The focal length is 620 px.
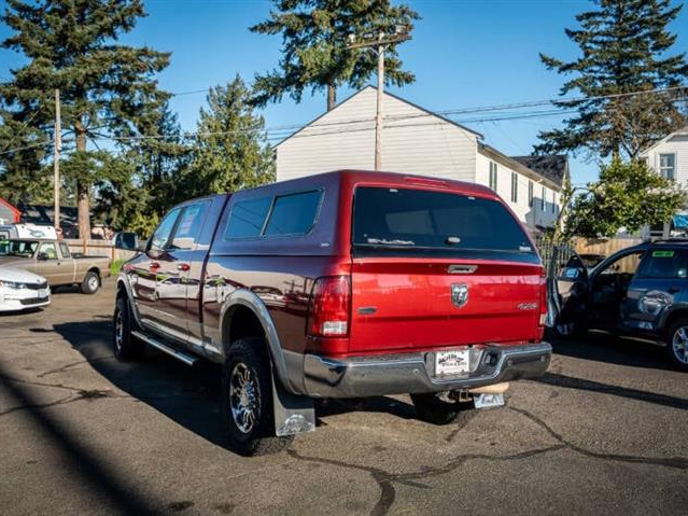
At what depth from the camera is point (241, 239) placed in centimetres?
514

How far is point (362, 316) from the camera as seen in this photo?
385 centimetres

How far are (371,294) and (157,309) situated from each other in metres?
3.54

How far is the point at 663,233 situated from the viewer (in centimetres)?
1357

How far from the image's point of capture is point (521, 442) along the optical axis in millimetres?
4955

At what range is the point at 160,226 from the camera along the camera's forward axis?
7.28m

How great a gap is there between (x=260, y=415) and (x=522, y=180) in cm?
2842

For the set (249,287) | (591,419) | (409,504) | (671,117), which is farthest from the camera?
(671,117)

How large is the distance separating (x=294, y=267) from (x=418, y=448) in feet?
5.82

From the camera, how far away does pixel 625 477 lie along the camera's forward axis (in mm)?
4194

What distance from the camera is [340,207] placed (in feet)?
13.4

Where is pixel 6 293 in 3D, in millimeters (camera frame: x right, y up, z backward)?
(-6468, -682, -11821)

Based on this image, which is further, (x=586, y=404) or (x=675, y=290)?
(x=675, y=290)

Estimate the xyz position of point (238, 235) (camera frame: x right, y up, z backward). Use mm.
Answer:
(-898, 192, -5257)

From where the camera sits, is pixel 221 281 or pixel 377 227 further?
pixel 221 281

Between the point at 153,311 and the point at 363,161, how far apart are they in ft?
72.1

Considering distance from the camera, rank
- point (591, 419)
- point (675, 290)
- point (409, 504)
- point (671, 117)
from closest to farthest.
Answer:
point (409, 504) → point (591, 419) → point (675, 290) → point (671, 117)

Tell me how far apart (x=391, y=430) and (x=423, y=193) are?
2.03 meters

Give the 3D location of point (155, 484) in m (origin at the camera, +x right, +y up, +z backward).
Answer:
(-1.22, -1.46, -3.98)

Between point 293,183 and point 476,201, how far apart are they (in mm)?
1453

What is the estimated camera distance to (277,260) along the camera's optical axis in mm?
4398

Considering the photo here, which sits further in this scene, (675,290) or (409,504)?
(675,290)

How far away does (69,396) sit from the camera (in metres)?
6.13
